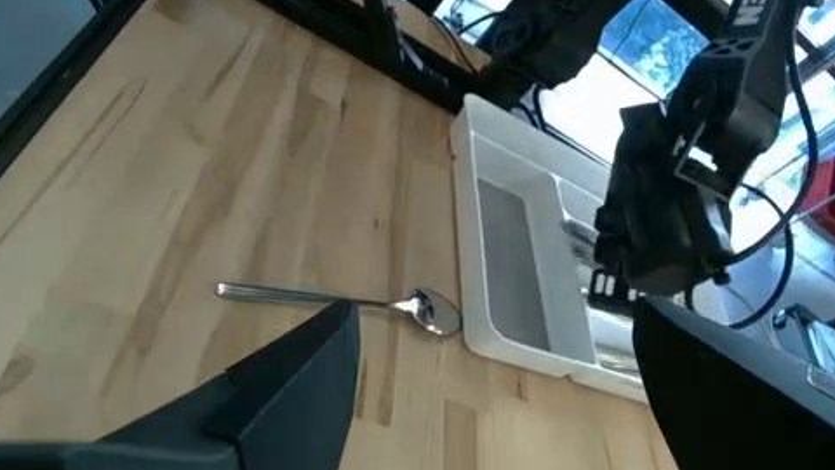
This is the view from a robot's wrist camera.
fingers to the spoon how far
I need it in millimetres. about 363 mm
